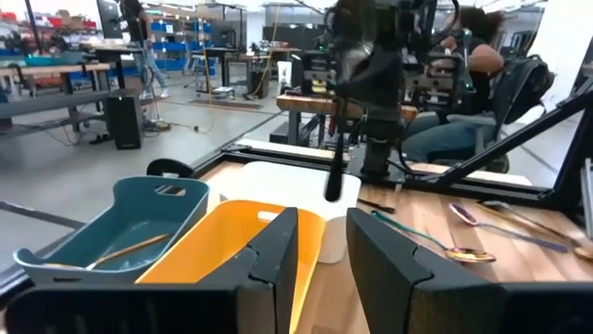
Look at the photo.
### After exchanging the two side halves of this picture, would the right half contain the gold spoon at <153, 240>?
yes

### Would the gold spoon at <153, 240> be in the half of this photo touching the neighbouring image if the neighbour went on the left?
yes

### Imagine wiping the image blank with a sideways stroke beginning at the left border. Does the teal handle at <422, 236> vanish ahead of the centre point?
no

